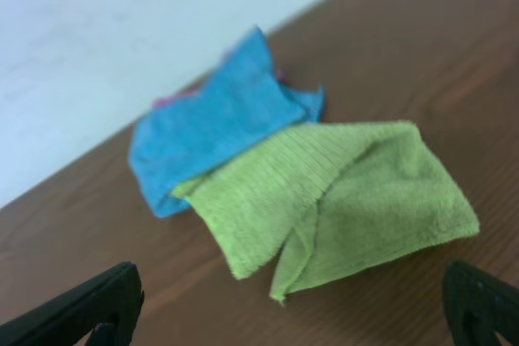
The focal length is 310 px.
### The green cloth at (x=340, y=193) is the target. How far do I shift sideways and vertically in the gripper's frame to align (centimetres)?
right 4.4cm, then down 5.5cm

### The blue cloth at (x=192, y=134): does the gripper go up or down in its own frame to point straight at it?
down

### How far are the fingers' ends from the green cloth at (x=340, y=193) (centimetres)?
17.5cm

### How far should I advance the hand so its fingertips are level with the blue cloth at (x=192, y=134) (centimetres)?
23.4cm

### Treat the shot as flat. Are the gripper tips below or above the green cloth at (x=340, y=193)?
below

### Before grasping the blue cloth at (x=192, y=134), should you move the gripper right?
no

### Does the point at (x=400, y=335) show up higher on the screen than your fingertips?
no

